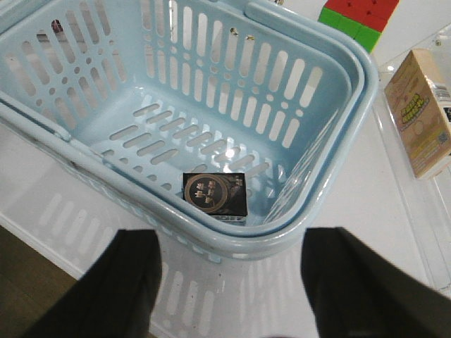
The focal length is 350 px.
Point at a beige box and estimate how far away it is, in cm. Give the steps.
Pixel: (417, 94)
Endpoints: (403, 60), (444, 167)
Size in the image = sqrt((444 - 403)^2 + (167 - 60)^2) = 115 px
Real size ≈ 15.7 cm
Depth = focal length * real size / size in the image = 350 * 15.7 / 115 = 47.8 cm
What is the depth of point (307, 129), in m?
0.390
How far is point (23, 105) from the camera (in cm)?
25.8
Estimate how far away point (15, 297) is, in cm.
106.2
